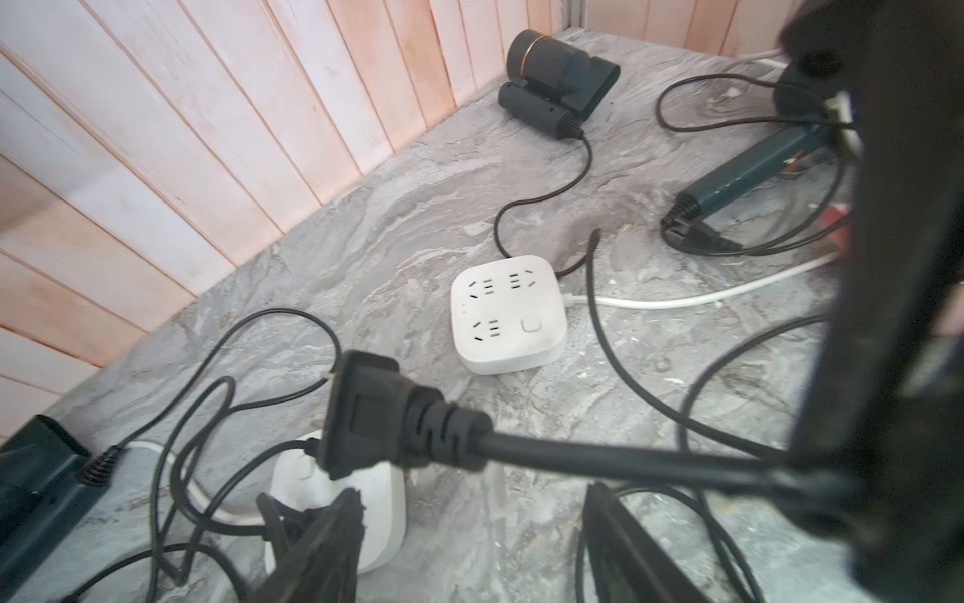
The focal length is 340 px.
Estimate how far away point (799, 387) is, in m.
0.241
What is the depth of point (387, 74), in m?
0.481
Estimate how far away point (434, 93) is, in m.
0.538
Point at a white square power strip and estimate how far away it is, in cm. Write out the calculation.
Position in the image: (510, 325)
Edges: (452, 326), (563, 305)
Size in pixels = √((563 − 452)² + (326 − 305)²) = 113 px
Physical size ≈ 9.5 cm
Depth = focal length × physical size ÷ size in pixels = 340 × 9.5 ÷ 113 = 28.6 cm
